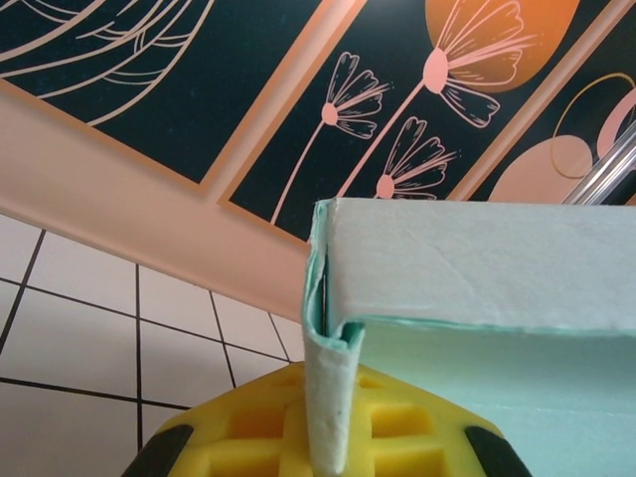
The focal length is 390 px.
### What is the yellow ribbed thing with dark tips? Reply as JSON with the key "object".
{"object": "gripper"}

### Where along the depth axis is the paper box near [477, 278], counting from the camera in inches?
2.1

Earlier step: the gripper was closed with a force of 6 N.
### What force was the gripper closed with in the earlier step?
The gripper was closed with a force of 6 N.

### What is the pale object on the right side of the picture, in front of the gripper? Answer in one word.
Box

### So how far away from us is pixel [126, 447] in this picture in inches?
10.7

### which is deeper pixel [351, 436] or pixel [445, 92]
pixel [445, 92]

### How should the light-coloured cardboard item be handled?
Hold it gently by its edge so the thin cardboard doesn't crush or tear.

